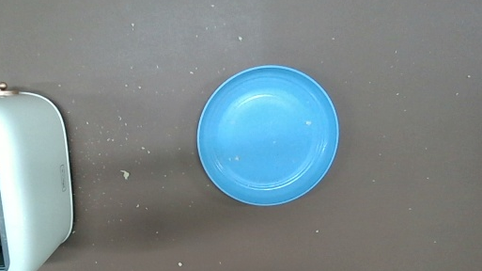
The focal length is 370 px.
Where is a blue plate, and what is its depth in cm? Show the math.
Position in the image: (269, 124)
Edges: (197, 135), (337, 135)
Size in the image = 337 − 197 = 140 px
True size ≈ 19.7 cm
Distance = focal length × true size ÷ size in the image = 370 × 19.7 ÷ 140 = 52.1 cm
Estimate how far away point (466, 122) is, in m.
0.533
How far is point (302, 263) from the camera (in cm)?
58.4
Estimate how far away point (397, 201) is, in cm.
56.1
